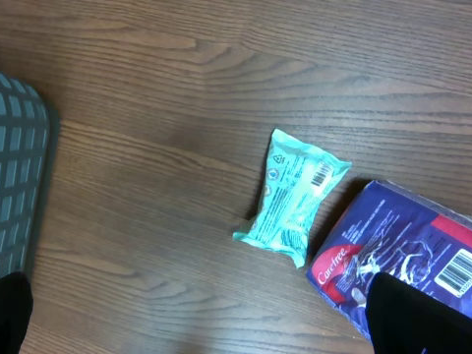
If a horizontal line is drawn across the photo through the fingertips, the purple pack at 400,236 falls above it.
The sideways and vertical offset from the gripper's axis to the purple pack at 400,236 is 7 inches to the right and 4 inches down.
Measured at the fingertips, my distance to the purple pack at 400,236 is 10 inches.
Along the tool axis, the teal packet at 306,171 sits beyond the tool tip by 9 inches.
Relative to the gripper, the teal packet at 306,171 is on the right.
